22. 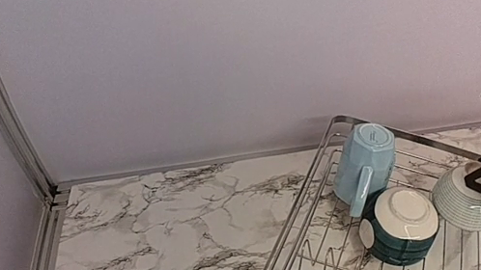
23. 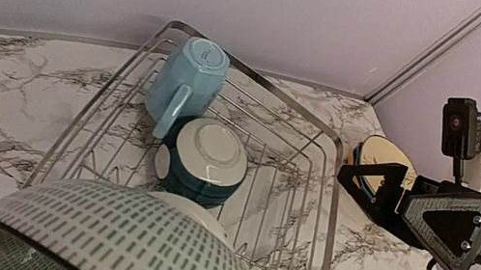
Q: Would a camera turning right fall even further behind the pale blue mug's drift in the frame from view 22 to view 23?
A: yes
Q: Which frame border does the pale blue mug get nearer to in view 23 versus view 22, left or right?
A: left
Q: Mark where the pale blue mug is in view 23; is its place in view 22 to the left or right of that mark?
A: right
